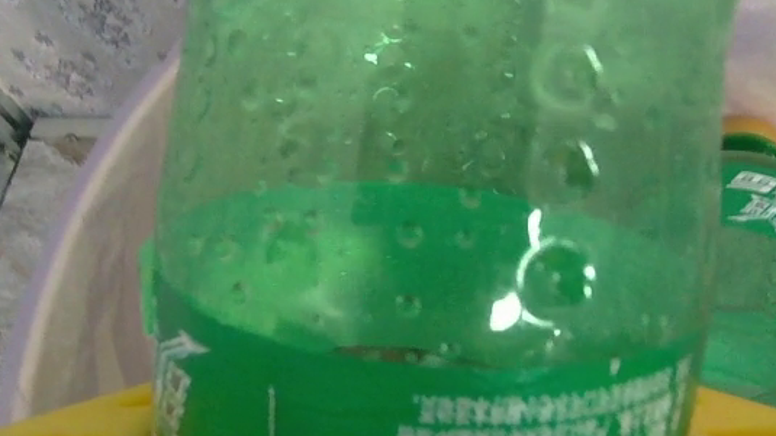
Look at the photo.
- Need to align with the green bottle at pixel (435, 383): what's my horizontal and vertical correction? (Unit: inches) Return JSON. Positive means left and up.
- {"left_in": -0.1, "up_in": 1.3}
